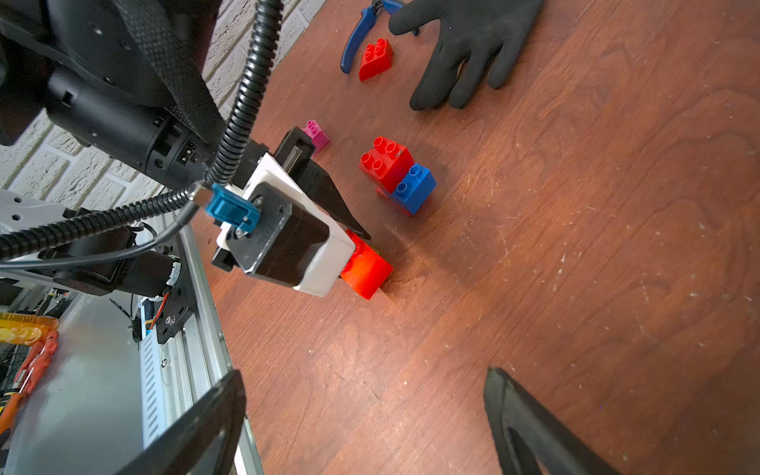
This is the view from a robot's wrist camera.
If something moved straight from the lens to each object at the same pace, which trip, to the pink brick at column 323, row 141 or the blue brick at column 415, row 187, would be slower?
The pink brick
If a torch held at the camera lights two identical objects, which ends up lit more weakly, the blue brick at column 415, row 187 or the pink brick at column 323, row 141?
The pink brick
